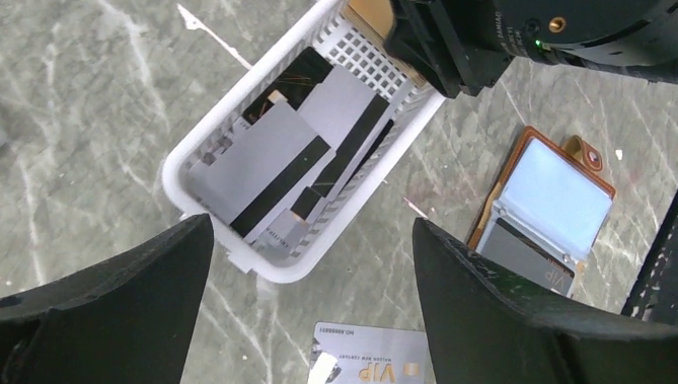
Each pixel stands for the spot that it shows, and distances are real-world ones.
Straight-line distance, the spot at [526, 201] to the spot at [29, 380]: 35.2 cm.
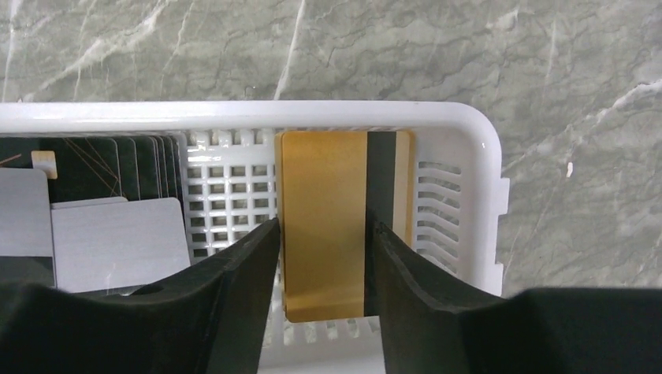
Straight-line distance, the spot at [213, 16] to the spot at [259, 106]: 6.2 cm.
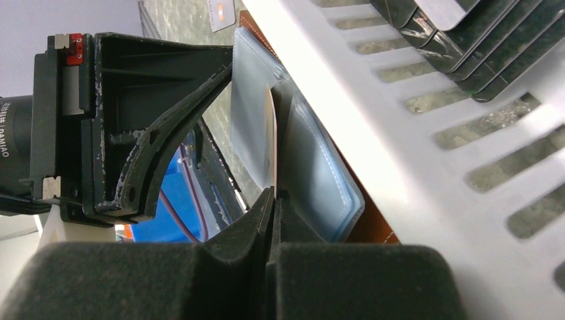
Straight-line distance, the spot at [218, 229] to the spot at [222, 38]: 25.8 cm.
